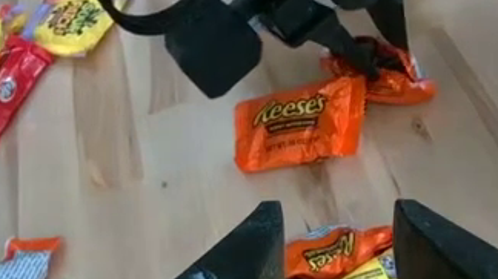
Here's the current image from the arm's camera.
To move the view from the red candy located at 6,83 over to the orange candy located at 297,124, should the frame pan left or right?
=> right
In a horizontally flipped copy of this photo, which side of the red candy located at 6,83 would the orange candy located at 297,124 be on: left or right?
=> left
